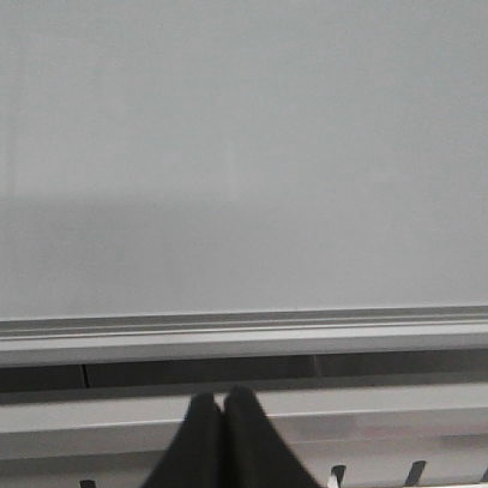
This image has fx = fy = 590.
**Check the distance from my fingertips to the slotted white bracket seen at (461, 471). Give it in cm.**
Estimated at 24.1 cm.

